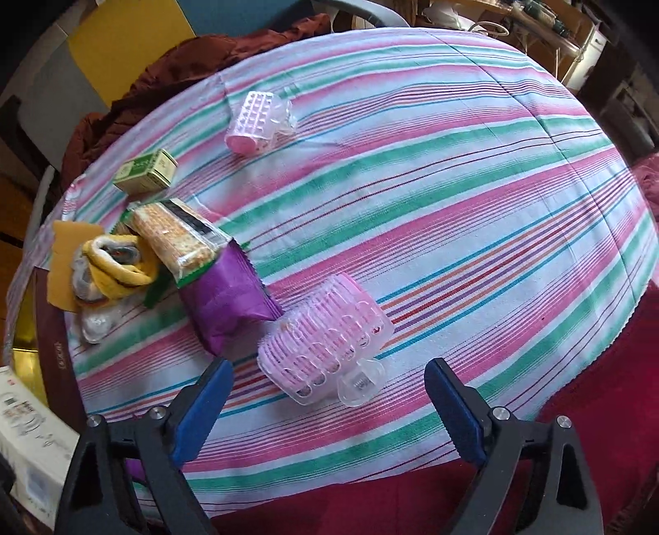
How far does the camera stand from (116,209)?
0.21 metres

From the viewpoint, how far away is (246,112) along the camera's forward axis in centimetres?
17.1

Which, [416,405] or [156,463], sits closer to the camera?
[156,463]

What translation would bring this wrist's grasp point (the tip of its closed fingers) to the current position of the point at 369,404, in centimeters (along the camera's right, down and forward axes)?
(2.4, 3.3, 1.0)

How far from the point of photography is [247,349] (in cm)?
15.6

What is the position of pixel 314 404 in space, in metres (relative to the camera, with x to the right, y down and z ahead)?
(-0.008, 0.071, 0.143)

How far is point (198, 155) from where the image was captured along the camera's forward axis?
203 mm

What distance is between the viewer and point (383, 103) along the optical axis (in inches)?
7.35

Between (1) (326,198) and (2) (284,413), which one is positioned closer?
(2) (284,413)

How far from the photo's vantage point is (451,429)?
7.9 cm

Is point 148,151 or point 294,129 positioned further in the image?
point 148,151

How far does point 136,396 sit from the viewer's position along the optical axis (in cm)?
15.8

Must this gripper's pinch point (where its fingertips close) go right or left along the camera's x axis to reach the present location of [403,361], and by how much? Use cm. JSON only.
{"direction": "right", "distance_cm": 4.4}

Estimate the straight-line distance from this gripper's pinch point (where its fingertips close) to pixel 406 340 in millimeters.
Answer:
49

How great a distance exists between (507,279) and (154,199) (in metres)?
0.32

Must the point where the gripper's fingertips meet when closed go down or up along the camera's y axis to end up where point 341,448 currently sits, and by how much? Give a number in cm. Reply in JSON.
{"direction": "down", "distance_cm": 6.3}

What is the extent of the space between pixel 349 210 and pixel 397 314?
0.08 meters

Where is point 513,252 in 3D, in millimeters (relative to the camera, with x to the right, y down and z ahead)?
(134, -26, 146)

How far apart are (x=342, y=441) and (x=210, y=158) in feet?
0.84

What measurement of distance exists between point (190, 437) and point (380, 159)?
203 mm

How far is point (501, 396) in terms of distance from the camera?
0.13 meters

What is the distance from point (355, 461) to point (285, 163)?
0.22m

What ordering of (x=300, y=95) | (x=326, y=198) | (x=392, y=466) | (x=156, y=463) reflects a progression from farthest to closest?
(x=300, y=95)
(x=326, y=198)
(x=392, y=466)
(x=156, y=463)

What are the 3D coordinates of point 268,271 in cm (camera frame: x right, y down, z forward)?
(-4.0, -1.1, 16.7)

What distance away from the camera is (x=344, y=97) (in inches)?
7.65

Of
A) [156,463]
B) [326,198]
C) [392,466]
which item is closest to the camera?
[156,463]
